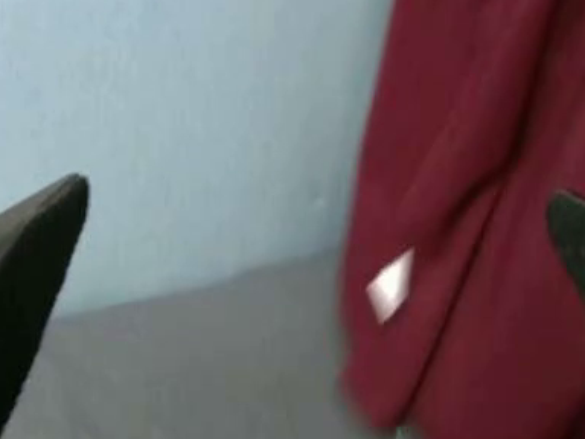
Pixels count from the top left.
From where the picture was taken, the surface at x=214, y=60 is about 63 cm away.
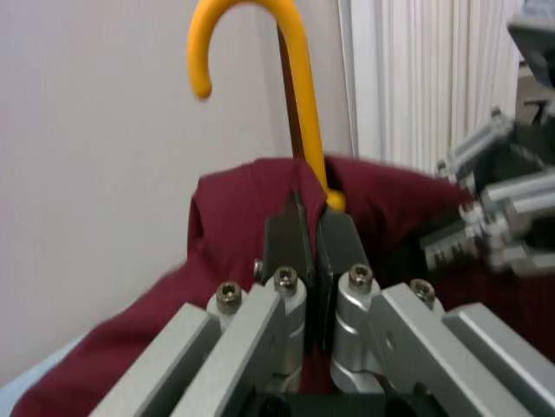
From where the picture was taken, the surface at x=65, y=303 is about 53 cm away.
